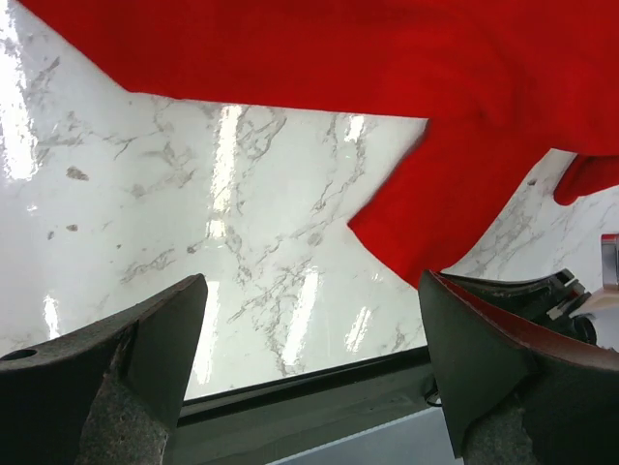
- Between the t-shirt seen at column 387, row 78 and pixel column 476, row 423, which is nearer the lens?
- pixel column 476, row 423
